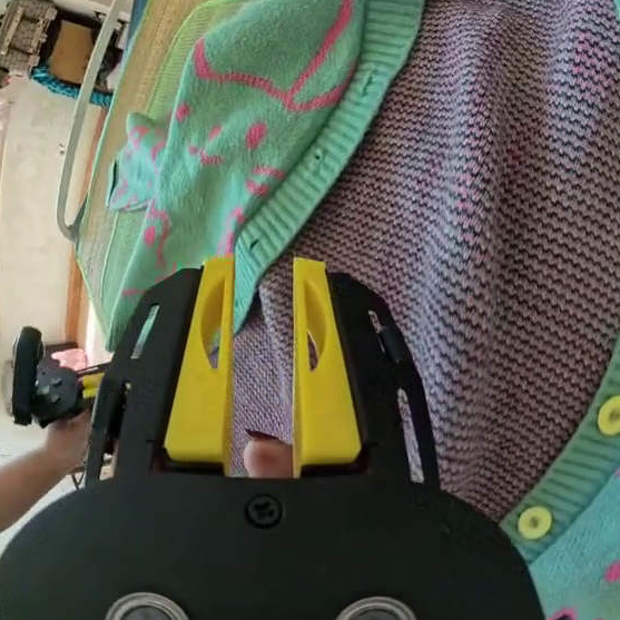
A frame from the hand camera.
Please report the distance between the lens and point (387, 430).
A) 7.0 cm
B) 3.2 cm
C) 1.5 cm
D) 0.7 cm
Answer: A
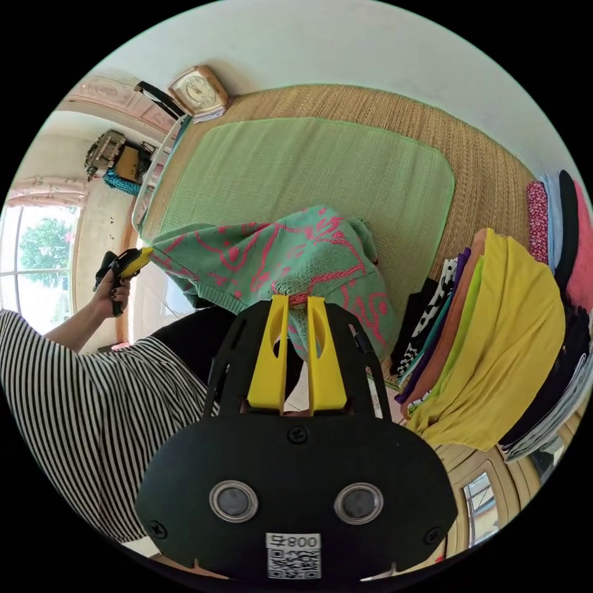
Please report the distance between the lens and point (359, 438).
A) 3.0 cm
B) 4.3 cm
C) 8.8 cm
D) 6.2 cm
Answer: B
